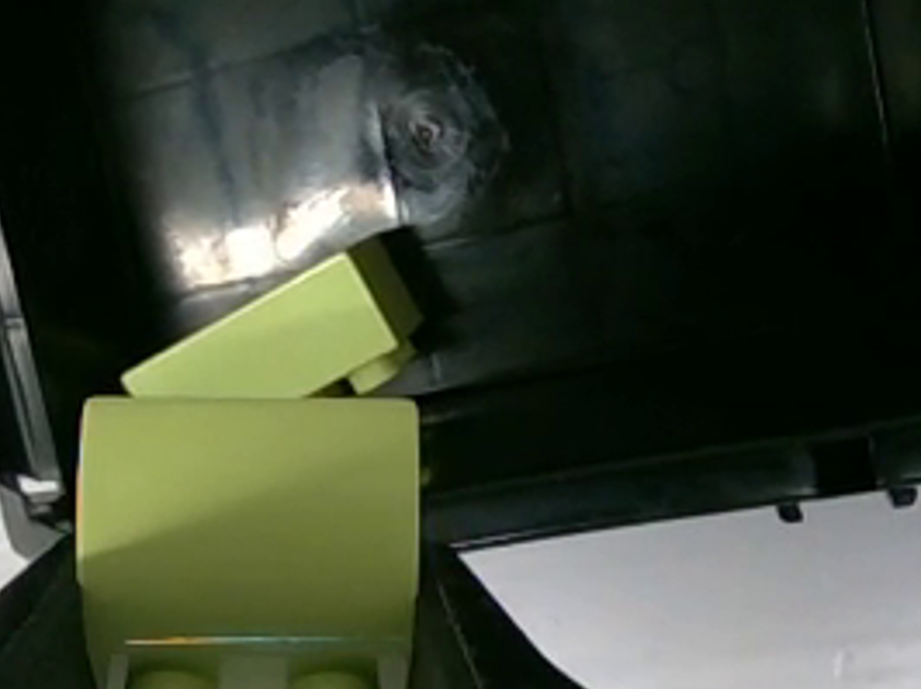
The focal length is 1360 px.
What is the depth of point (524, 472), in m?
0.19
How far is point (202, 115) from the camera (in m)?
0.26
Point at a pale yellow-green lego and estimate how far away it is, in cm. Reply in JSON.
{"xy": [251, 531], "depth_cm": 12.5}
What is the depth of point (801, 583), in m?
0.26
